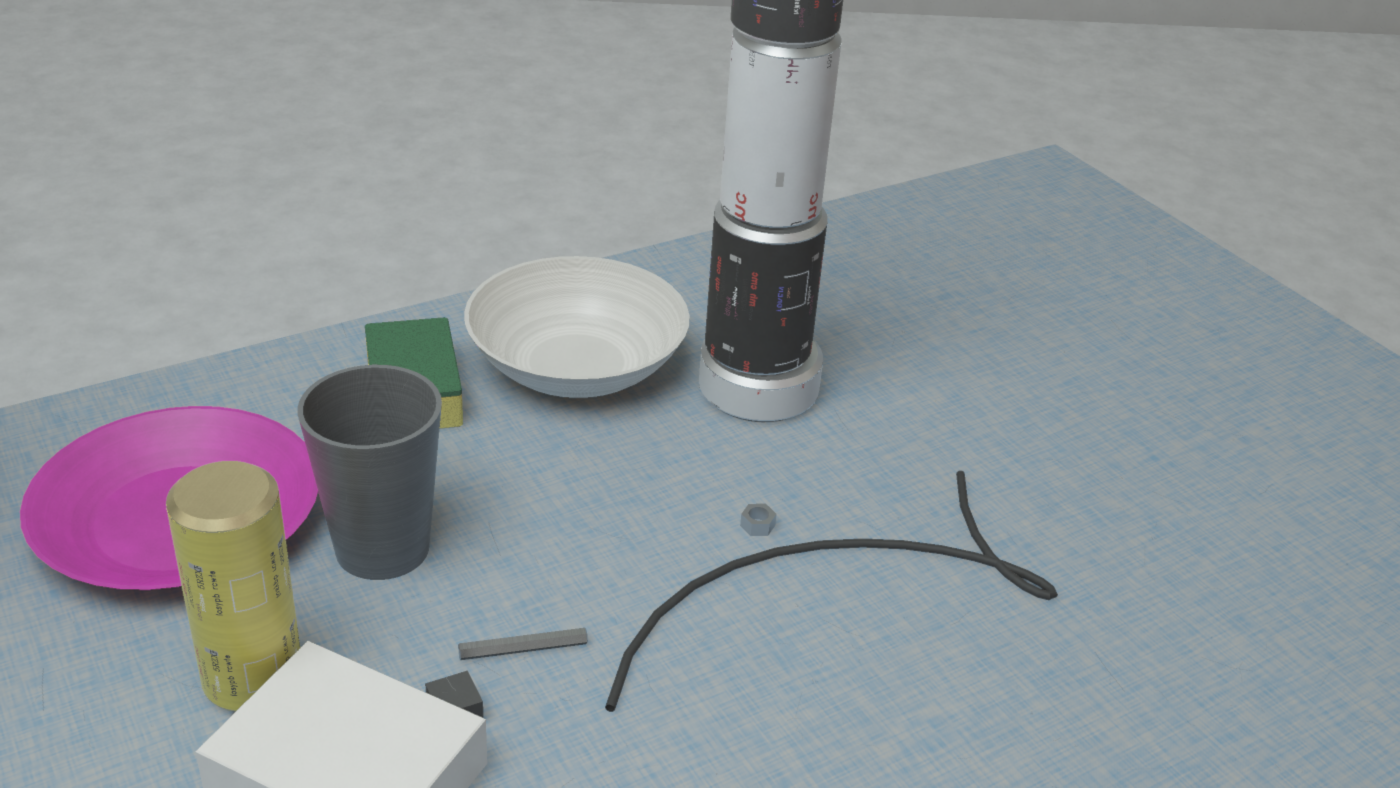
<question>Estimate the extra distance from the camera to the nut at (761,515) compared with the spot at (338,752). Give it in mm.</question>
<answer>211 millimetres.</answer>
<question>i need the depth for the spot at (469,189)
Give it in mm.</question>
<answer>2745 millimetres.</answer>
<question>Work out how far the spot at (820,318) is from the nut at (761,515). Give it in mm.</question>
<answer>243 millimetres.</answer>
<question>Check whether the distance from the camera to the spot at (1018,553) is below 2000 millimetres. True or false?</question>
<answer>True.</answer>
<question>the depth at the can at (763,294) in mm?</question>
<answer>968 millimetres.</answer>
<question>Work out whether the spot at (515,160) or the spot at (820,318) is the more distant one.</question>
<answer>The spot at (515,160).</answer>
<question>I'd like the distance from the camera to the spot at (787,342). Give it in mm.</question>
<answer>995 millimetres.</answer>
